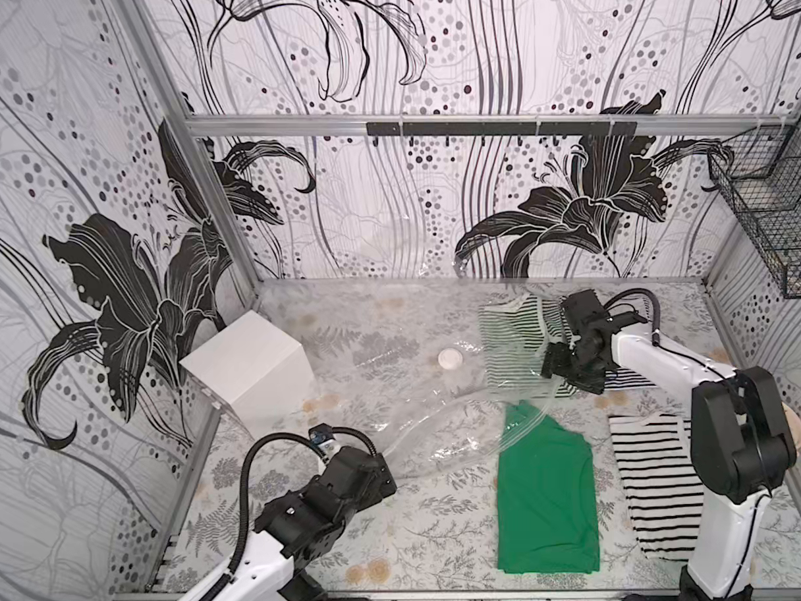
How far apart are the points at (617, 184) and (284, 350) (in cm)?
79.4
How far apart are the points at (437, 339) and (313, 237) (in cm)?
39.4
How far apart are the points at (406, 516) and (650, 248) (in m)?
0.860
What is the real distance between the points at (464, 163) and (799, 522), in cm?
92.9
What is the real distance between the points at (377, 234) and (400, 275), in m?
0.135
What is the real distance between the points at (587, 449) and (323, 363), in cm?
59.0
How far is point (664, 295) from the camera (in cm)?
120.9
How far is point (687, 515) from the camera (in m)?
0.851
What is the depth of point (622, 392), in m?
1.025
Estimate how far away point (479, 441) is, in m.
0.956
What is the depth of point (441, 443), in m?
0.949
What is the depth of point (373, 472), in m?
0.655
